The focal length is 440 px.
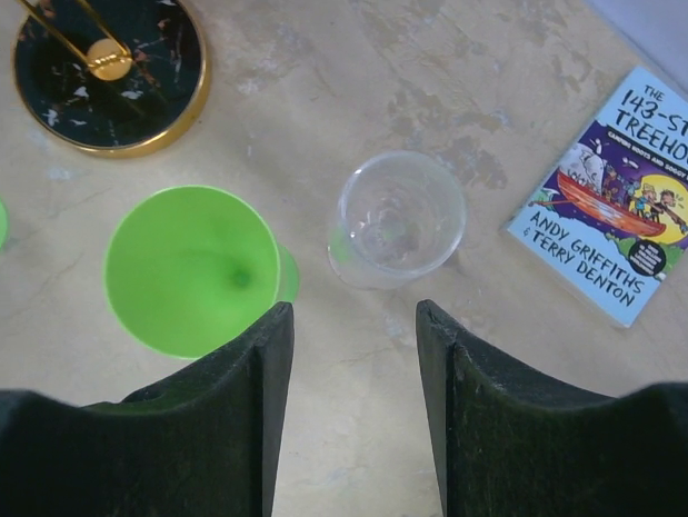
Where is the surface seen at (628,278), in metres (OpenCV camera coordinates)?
(0.242, 0.017, 0.361)

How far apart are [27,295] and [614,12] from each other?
582mm

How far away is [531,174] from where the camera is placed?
388 millimetres

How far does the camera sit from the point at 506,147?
0.39 metres

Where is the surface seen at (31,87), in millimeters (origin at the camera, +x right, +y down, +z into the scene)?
(-254, -139, 359)

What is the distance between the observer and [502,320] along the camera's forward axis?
376 millimetres

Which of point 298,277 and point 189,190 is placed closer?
point 189,190

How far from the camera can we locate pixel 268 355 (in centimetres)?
10.8

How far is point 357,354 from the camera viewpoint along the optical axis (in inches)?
14.58

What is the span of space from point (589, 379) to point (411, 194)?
27.8 cm

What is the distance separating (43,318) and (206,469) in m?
0.38

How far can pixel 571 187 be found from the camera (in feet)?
1.21

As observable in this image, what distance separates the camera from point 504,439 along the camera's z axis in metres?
0.06

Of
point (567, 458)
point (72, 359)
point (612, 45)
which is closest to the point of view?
point (567, 458)

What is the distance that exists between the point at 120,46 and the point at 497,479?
40.6 cm

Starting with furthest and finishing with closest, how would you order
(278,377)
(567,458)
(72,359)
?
1. (72,359)
2. (278,377)
3. (567,458)

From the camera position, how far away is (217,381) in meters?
0.08

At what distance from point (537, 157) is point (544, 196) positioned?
45 millimetres

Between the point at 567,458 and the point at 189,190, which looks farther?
the point at 189,190

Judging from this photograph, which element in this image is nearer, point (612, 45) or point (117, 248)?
point (117, 248)

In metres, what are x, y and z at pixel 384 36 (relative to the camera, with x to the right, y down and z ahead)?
(0.036, -0.202, 0.394)

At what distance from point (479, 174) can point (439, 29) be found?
0.456 feet

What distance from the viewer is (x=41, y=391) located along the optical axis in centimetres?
35.9
